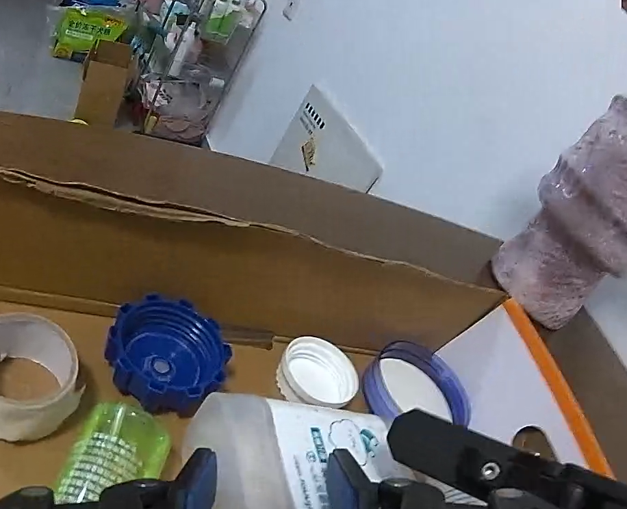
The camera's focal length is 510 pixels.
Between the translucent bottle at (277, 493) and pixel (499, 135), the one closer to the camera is the translucent bottle at (277, 493).
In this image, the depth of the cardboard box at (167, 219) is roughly 8 in.
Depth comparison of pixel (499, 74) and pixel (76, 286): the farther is pixel (499, 74).
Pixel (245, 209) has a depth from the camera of 14 in.
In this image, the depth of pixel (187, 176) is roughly 14 in.
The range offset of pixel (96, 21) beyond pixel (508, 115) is 50 in.
